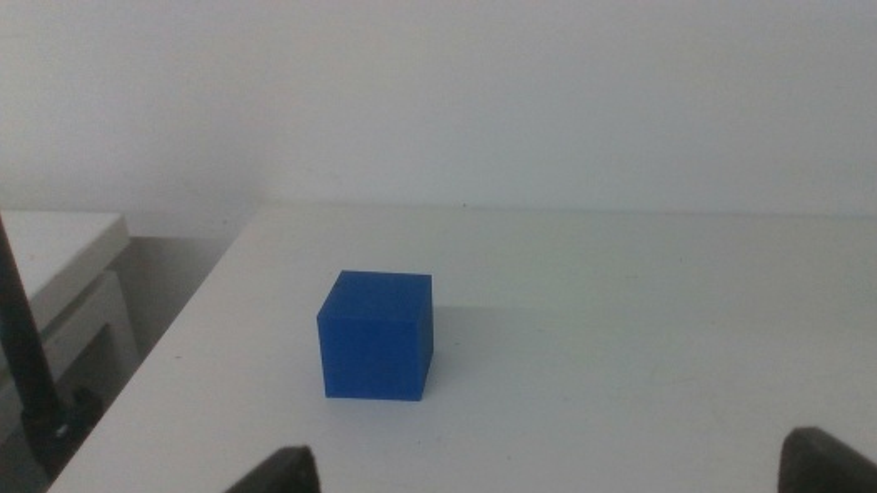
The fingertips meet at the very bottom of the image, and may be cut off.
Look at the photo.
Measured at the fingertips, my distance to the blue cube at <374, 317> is 279 mm.
